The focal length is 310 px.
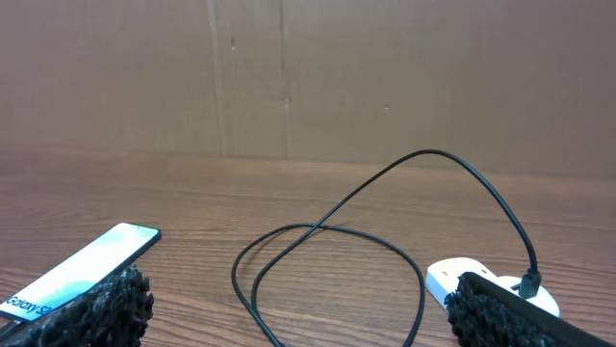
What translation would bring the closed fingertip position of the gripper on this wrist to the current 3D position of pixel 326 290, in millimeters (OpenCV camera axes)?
(23, 92, 239)

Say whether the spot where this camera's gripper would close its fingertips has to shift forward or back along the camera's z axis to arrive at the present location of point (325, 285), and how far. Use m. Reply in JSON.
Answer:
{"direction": "forward", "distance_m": 0.246}

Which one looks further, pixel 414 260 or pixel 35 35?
pixel 35 35

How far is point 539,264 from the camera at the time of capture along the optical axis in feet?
1.184

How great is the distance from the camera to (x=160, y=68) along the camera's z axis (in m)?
0.636

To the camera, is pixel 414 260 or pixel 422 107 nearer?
pixel 414 260

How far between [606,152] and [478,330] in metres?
0.659

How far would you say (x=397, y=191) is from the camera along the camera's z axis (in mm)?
526

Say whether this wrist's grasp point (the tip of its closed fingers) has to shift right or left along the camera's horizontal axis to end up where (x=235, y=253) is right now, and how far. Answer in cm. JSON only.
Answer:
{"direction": "left", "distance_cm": 8.8}

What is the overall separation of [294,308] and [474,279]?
259mm

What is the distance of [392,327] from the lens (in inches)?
11.50

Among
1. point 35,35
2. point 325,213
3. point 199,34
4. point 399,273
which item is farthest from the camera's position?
point 35,35

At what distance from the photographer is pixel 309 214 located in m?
0.471

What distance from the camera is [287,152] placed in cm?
65.6

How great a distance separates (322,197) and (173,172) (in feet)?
1.024

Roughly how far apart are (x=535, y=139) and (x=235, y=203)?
0.534 meters

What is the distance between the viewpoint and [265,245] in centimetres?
40.6

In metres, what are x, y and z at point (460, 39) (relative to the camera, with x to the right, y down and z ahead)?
(0.255, -0.218, 0.508)

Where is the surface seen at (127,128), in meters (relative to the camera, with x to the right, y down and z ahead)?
(-0.408, -0.100, 0.712)

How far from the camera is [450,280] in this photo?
310 millimetres

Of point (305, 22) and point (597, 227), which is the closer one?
point (597, 227)

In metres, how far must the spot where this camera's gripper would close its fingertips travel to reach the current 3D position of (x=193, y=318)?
0.262

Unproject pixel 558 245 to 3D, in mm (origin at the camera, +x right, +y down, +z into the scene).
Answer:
(320, 92, 390)

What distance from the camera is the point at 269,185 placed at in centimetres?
55.9

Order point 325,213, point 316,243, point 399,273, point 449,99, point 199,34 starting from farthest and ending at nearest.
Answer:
point 199,34, point 449,99, point 325,213, point 316,243, point 399,273

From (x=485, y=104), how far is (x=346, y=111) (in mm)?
243

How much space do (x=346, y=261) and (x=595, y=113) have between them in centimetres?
49.7
